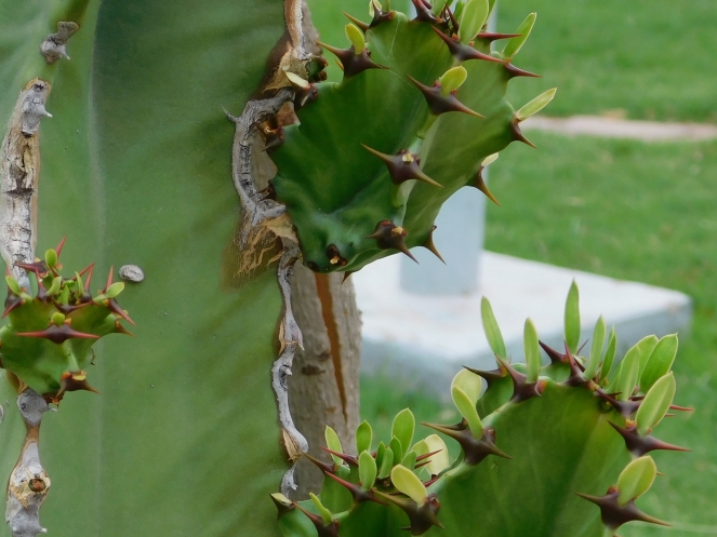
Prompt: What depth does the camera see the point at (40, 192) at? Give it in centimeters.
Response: Looks like 73.4 cm.

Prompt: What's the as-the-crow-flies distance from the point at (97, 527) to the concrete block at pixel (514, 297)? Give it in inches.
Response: ~65.3 in

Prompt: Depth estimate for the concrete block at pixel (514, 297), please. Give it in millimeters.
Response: Somewhere near 2350 mm.

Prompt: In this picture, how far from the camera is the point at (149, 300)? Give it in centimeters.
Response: Somewhere near 77.2 cm.

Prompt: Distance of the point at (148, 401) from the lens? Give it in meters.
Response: I'd say 0.769 m.

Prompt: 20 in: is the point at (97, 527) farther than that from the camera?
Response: Yes

